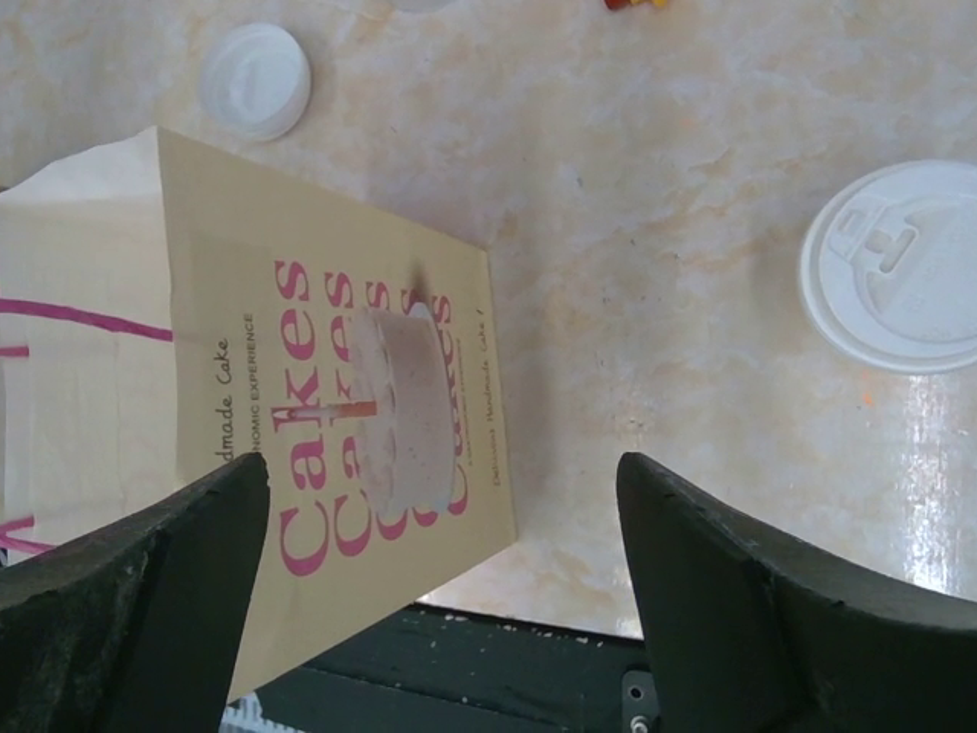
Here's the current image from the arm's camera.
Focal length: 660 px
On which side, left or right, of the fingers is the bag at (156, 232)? left
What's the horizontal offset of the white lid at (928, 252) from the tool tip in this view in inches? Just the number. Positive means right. 7.6
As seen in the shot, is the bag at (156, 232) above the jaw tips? yes
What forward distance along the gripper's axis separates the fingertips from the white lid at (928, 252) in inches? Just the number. 4.9
